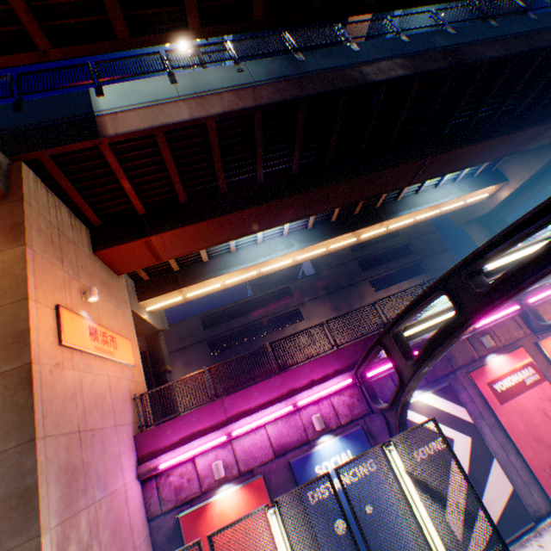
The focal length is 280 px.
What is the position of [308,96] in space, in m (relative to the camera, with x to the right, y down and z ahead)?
(1.21, -6.54, 10.08)

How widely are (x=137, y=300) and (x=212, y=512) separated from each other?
10866mm

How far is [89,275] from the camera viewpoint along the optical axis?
974cm

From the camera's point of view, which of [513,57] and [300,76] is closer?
[300,76]

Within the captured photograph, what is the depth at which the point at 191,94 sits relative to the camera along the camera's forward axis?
970cm

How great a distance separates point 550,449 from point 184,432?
40.2ft

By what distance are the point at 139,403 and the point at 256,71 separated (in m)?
13.2

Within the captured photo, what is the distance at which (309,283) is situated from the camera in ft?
112

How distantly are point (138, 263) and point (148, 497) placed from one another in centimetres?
861

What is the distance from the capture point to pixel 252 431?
9109 millimetres

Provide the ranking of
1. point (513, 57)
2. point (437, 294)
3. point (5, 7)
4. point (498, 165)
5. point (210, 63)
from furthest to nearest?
point (498, 165) > point (513, 57) > point (210, 63) > point (5, 7) > point (437, 294)

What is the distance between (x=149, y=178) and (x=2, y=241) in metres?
5.15

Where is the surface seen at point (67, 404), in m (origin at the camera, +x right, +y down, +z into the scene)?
(-4.78, 2.96, 6.34)

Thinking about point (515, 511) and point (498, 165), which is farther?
point (498, 165)

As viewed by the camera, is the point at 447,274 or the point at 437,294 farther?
the point at 437,294

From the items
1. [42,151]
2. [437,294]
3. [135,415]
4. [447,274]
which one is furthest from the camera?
[135,415]

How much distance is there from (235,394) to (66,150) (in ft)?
31.3

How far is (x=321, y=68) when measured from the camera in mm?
10773

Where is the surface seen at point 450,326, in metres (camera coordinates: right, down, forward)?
(2.91, 0.85, 4.58)

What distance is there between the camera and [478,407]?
32.3 ft

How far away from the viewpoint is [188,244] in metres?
12.6

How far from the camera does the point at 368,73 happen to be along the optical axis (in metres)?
10.9

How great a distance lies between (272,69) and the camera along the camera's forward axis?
10.6m
